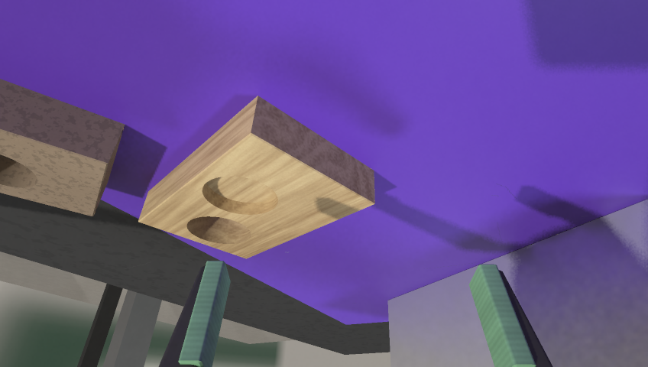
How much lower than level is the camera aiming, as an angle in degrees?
about 33 deg
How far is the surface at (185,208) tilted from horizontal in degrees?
about 0 deg
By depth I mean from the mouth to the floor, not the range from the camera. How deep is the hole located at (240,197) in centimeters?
about 0.7 centimeters
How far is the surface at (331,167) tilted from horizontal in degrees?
about 90 deg
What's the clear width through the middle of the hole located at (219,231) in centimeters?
about 3.6 centimeters
